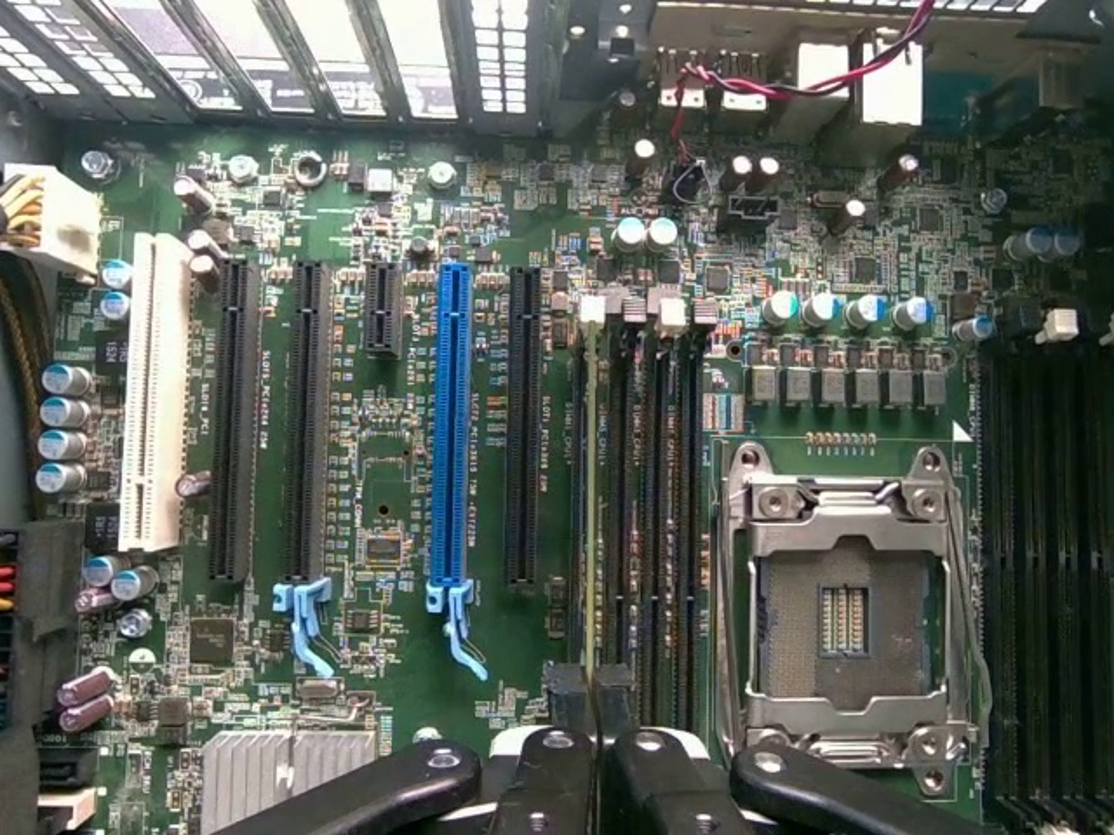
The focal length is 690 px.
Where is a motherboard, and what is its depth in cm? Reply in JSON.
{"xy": [439, 434], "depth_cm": 19.3}
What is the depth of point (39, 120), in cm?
19.4
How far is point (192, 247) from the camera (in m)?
0.189
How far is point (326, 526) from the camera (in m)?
0.197
